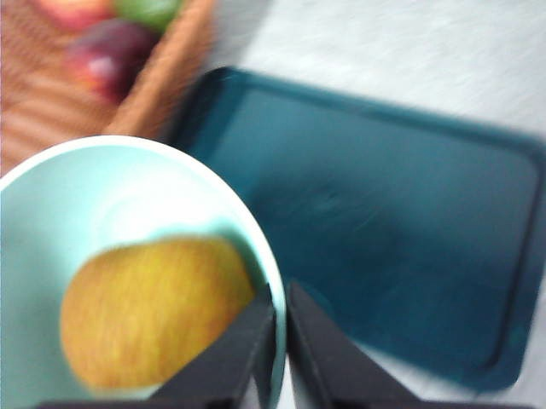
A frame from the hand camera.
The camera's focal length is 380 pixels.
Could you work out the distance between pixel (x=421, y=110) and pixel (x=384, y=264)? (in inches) 4.5 inches
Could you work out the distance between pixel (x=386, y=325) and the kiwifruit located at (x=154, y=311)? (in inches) 6.2 inches
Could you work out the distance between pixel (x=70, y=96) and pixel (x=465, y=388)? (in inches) 14.2 inches
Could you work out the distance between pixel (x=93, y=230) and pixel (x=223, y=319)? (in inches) 2.7 inches
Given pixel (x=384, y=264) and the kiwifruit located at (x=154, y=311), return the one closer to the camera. The kiwifruit located at (x=154, y=311)
